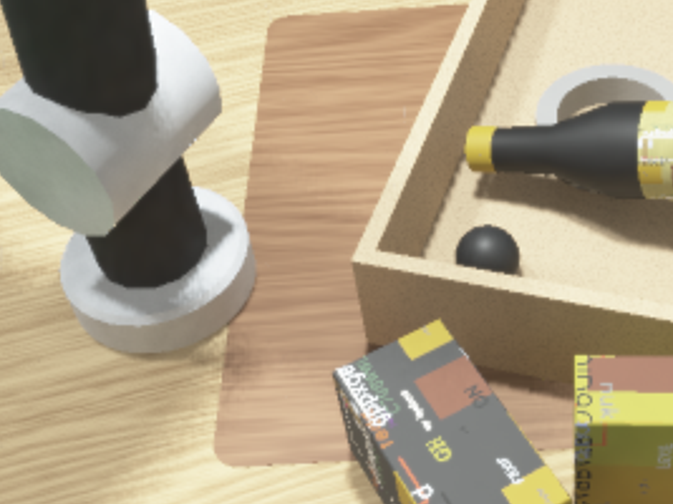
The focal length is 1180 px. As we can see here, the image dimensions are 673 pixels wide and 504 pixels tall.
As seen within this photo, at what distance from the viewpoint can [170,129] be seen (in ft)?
2.113

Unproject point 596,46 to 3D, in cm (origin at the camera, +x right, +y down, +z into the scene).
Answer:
(19.3, -15.3, 86.3)

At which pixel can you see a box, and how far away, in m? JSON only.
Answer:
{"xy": [454, 475], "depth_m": 0.561}

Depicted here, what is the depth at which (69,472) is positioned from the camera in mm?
684

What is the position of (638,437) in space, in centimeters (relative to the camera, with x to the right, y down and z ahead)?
(14.3, 8.8, 54.9)

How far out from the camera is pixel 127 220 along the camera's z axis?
2.216ft

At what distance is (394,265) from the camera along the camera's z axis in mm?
652

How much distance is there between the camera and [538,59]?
862 millimetres

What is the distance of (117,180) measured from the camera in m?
0.621

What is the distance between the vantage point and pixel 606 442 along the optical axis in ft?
1.823

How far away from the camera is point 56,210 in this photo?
663 mm
